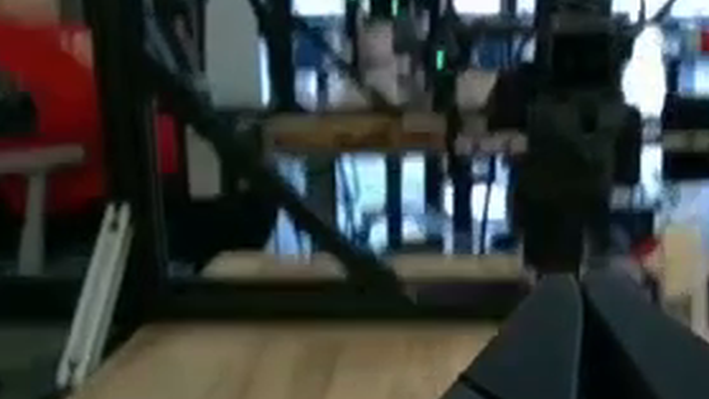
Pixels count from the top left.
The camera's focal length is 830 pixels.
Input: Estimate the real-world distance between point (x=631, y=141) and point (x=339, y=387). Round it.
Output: Roughly 28 centimeters in a straight line.
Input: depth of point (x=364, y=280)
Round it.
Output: It's roughly 73 centimeters from the lens.
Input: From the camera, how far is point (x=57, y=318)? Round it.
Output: 79 centimeters from the camera.
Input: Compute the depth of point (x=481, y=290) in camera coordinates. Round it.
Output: Around 73 centimeters.
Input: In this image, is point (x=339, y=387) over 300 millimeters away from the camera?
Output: yes
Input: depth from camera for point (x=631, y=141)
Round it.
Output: Looks like 50 centimeters.
